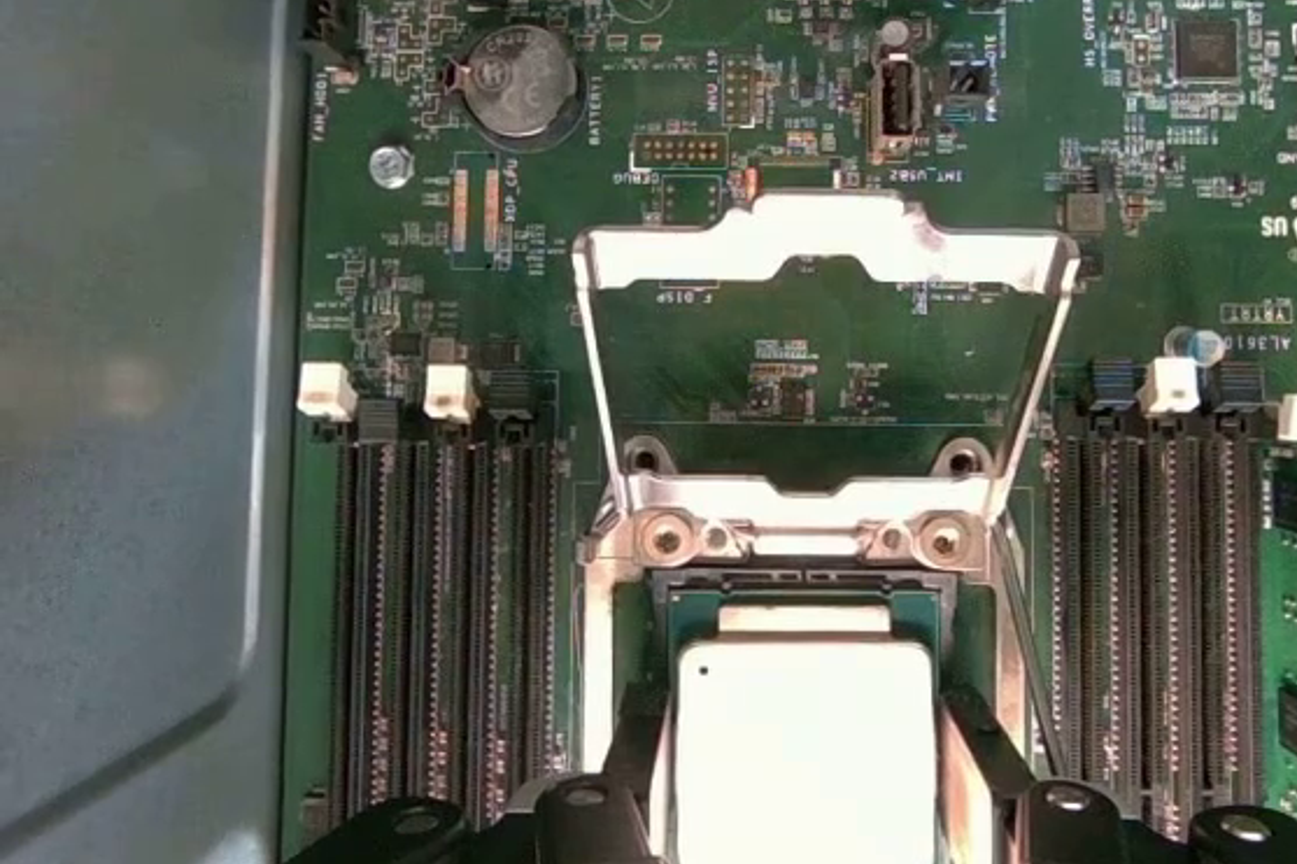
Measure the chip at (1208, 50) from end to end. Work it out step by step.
Real size ~ 1.1 cm
Endpoints: (1208, 19), (1208, 80)
Size in the image = 80 - 19 = 61 px
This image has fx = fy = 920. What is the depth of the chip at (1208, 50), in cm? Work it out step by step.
Depth = focal length * real size / size in the image = 920 * 1.1 / 61 = 16.6 cm
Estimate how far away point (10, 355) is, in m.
0.10
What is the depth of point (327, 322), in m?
0.16
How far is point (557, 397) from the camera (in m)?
0.16
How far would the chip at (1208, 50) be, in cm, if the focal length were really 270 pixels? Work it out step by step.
Depth = focal length * real size / size in the image = 270 * 1.1 / 61 = 4.9 cm
